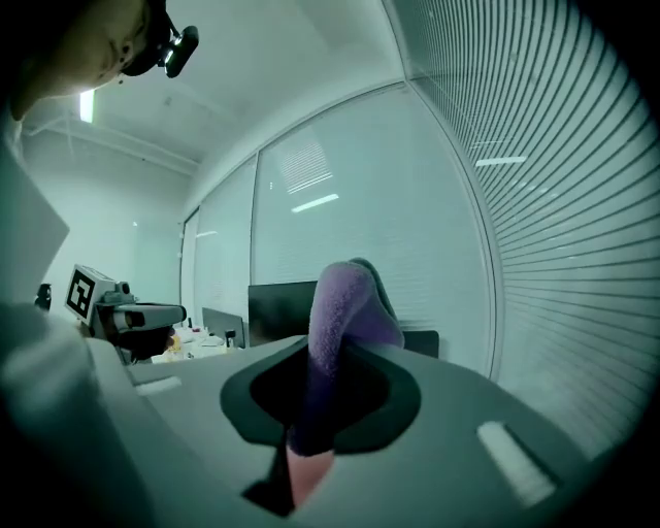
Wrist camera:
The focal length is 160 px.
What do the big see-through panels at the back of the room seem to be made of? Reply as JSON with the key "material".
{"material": "glass"}
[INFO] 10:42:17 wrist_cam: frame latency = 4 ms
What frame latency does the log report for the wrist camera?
4 ms
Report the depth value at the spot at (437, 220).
56.9 centimeters
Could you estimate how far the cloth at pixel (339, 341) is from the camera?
9.1 centimeters
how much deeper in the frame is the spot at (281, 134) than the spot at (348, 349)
100.9 centimeters
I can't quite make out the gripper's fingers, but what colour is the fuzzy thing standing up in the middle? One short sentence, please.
It is mostly purple.
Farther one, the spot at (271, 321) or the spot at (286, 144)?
the spot at (286, 144)
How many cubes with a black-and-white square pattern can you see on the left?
Just one.
